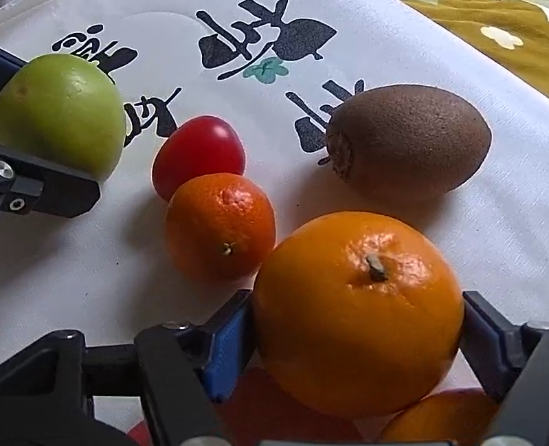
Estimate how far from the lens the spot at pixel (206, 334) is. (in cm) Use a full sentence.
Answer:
The depth of the spot at pixel (206, 334) is 10.5 cm.
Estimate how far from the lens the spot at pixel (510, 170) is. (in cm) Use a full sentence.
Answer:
The depth of the spot at pixel (510, 170) is 20.7 cm.
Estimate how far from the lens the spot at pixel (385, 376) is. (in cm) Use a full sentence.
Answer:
The depth of the spot at pixel (385, 376) is 11.0 cm.
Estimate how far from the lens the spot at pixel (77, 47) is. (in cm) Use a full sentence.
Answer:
The depth of the spot at pixel (77, 47) is 24.2 cm.
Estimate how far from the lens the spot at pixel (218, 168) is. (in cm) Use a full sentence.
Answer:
The depth of the spot at pixel (218, 168) is 17.5 cm.
